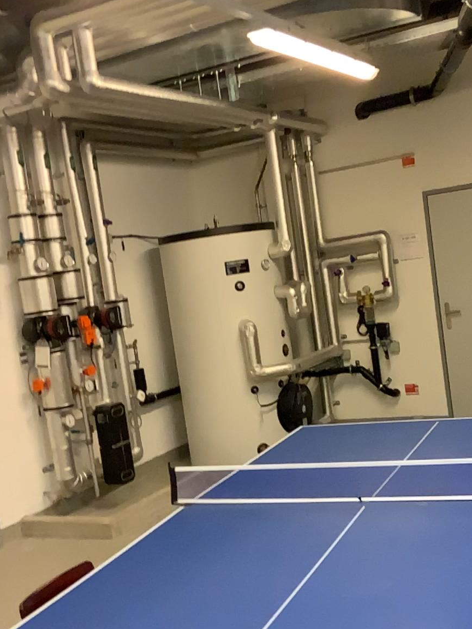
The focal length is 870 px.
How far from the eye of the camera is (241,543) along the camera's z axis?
2.81 metres

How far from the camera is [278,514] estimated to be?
302 centimetres

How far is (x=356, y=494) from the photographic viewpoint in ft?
10.1

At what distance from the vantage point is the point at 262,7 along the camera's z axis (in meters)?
4.46

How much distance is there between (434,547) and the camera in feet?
8.25

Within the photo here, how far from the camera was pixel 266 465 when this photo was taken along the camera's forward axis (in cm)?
355

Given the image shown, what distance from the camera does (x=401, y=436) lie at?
12.7ft

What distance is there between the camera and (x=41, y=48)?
15.4 feet
